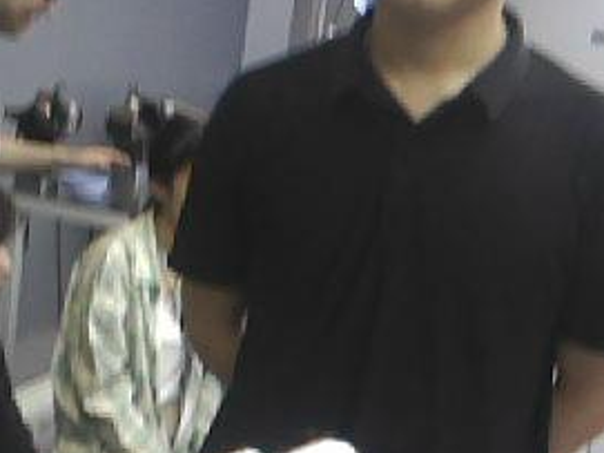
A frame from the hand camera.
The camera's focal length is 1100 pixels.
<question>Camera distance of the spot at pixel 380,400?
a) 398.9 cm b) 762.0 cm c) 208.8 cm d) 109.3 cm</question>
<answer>d)</answer>
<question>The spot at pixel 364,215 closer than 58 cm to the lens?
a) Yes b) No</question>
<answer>b)</answer>
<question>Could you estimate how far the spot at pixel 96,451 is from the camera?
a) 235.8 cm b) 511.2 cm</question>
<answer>a)</answer>
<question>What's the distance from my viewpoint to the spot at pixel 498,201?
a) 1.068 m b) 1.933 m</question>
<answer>a)</answer>
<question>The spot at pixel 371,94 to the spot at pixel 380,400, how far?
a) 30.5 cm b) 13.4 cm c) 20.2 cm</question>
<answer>a)</answer>
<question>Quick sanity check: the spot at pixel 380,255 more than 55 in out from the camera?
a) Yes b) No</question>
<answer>b)</answer>
